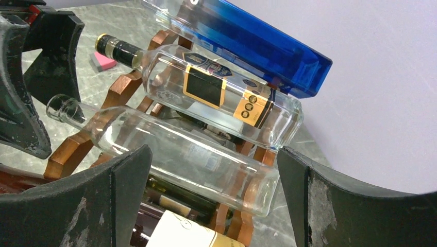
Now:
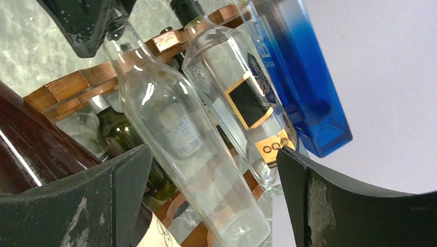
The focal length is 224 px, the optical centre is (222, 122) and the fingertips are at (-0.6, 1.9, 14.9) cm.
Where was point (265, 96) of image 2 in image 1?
[214, 74]
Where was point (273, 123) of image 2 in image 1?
[232, 91]
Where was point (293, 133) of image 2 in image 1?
[263, 89]
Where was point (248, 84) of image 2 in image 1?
[193, 74]
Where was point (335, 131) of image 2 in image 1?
[313, 66]
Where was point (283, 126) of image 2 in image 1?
[245, 88]
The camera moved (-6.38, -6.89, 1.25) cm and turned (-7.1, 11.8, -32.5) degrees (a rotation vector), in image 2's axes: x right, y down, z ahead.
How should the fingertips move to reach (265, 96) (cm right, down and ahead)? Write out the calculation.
Match in image 1: (214, 74)
Lens distortion: small
Corrected for the turn = (214, 74) rotated by (7.1, -11.8, 32.5) degrees = (205, 35)
Disparity in y = 35 − 96 = -61 px
Pixels from centre = 35 − 122 = -87 px
Depth = (focal length × move down − pixels from centre × move ahead) / disparity = (224 × (-6.89) − (-87) × 1.25) / (-61) = (-1543.36 − (-108.75)) / (-61) = -1434.61 / (-61) = 23.5 cm
Right of the camera = (x − centre x) × depth / focal length = (265 − 222) × 23.5 / 224 = 4.5 cm
Down from the camera = (y − centre y) × depth / focal length = (96 − 122) × 23.5 / 224 = -2.7 cm
From the fingertips = (right, down, depth) − fingertips = (4.5, -2.7, 23.5) − (-0.6, 1.9, 14.9) = (5.1, -4.6, 8.6) cm
Would the fingertips close on that exact spot? no
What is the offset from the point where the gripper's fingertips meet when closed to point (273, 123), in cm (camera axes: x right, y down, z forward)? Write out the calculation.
Match in image 1: (232, 91)
Lens distortion: small
Corrected for the turn = (232, 91) rotated by (7.1, -11.8, 32.5) degrees = (211, 61)
Disparity in x = 211 − 273 = -62 px
Pixels from centre = 211 − 222 = -11 px
Depth = (focal length × move right − pixels from centre × move ahead) / disparity = (224 × (-6.38) − (-11) × 1.25) / (-62) = (-1429.12 − (-13.75)) / (-62) = -1415.37 / (-62) = 22.8 cm
Right of the camera = (x − centre x) × depth / focal length = (273 − 222) × 22.8 / 224 = 5.2 cm
Down from the camera = (y − centre y) × depth / focal length = (123 − 122) × 22.8 / 224 = 0.1 cm
From the fingertips = (right, down, depth) − fingertips = (5.2, 0.1, 22.8) − (-0.6, 1.9, 14.9) = (5.8, -1.8, 7.9) cm
Would the fingertips close on that exact spot? no
